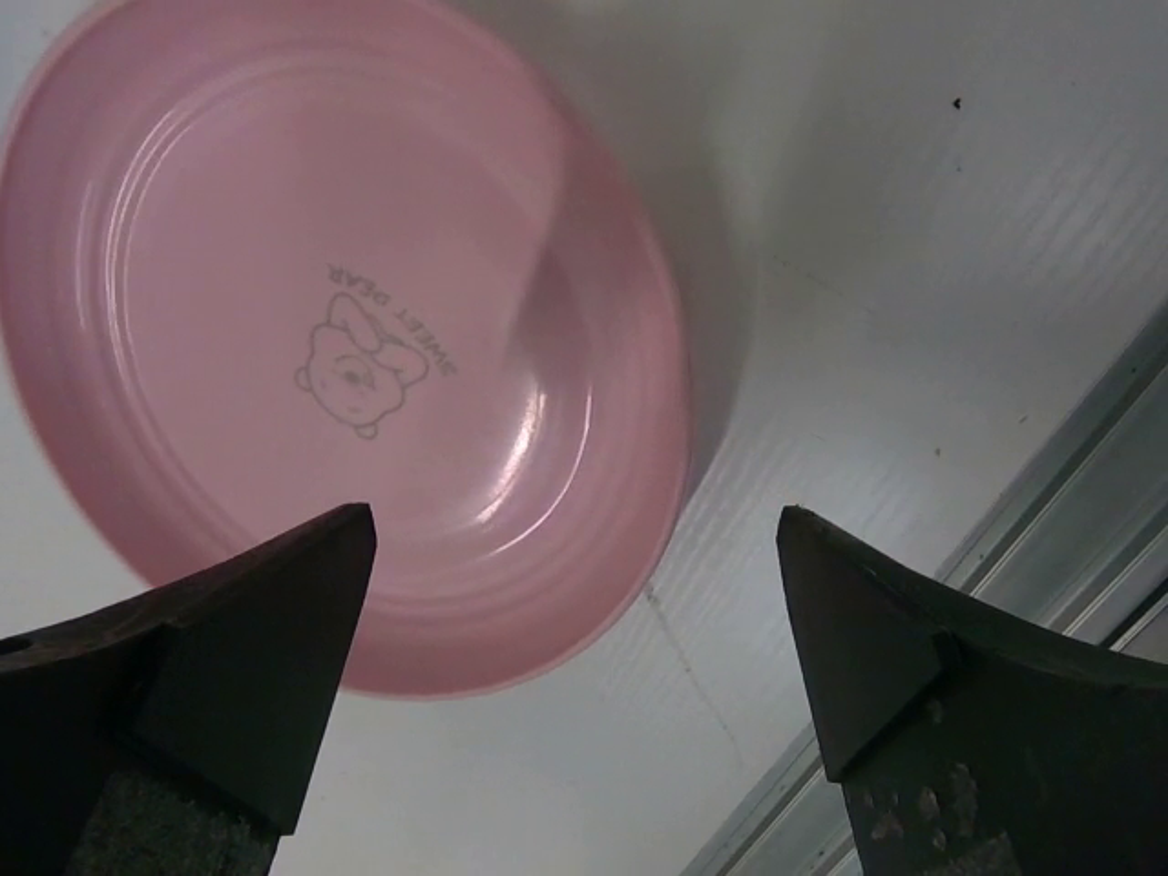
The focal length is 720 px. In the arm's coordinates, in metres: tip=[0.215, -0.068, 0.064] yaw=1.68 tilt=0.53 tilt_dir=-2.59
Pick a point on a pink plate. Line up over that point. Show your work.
Pink plate: at (329, 329)
Going straight down, the gripper lands at: (627, 432)
Offset right in the image ≈ -0.086 m
Offset up in the image ≈ 0.025 m
Image right, in the arm's axes = (cos(yaw), sin(yaw)) = (cos(1.68), sin(1.68)) = (-0.109, 0.994)
Image up, in the arm's axes = (-sin(yaw), cos(yaw)) = (-0.994, -0.109)
Move = offset right × image right + offset up × image up = -0.086 × (-0.109, 0.994) + 0.025 × (-0.994, -0.109) = (-0.015, -0.088) m
Target = tip + move = (0.215, -0.068) + (-0.015, -0.088) = (0.200, -0.156) m
Distance to move = √((-0.015)² + (-0.088)²) = 0.089 m
Lined up before moving (within 0.02 m)? 0.089 ≥ 0.02, so no
